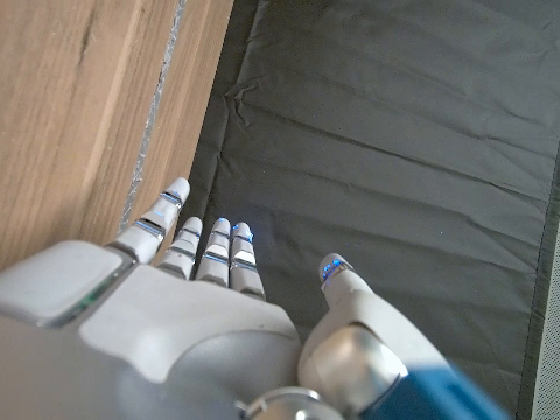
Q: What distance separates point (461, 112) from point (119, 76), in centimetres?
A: 70.8 centimetres
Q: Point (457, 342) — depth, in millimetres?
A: 596 millimetres
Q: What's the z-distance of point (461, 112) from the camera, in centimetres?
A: 64.7 centimetres
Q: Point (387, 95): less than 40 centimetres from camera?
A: nope
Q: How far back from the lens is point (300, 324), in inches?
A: 20.8 inches
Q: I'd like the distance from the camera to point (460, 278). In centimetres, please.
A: 61.1 centimetres
